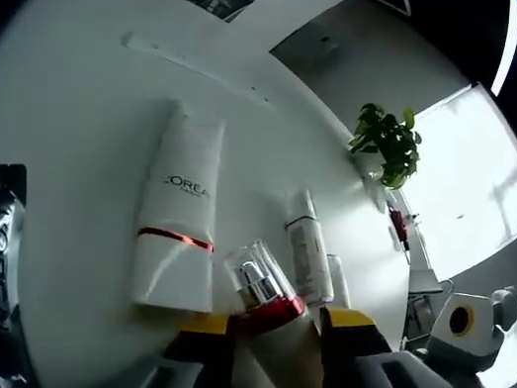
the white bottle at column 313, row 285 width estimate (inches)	1.3
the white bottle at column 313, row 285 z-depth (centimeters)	17.4
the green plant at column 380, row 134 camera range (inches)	28.3
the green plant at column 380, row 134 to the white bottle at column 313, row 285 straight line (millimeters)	777
